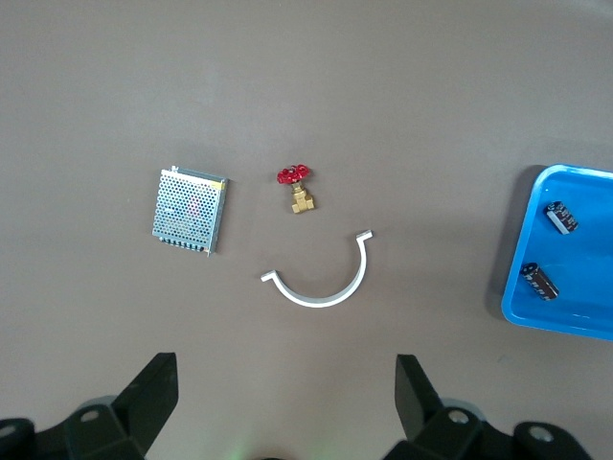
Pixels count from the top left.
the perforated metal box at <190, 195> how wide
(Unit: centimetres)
10.6 centimetres
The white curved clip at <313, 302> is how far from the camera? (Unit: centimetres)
63.1 centimetres
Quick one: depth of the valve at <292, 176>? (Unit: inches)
22.5 inches
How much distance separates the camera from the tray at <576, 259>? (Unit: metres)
0.609 metres
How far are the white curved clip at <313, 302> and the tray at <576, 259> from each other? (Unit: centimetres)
44.1 centimetres
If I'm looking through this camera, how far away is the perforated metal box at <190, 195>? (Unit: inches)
23.4 inches
